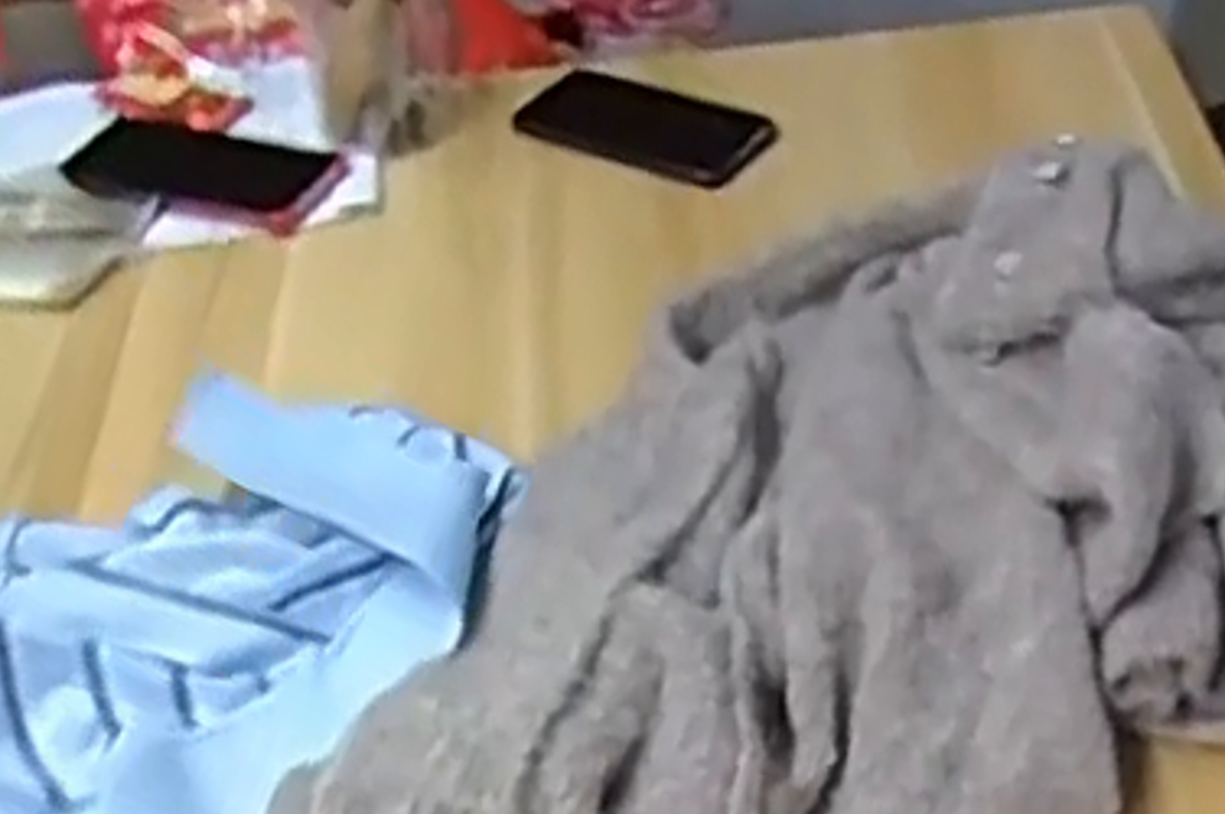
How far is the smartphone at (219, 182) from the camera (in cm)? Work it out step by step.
Edge pixels: (76, 150), (324, 196)
True span across the line of sight ≈ 15.4 cm
Apparent span = √((324 − 76)² + (196 − 150)²) = 252 px
Focal length ≈ 1870 px
Depth = focal length × true span ÷ apparent span = 1870 × 15.4 ÷ 252 = 114.3 cm
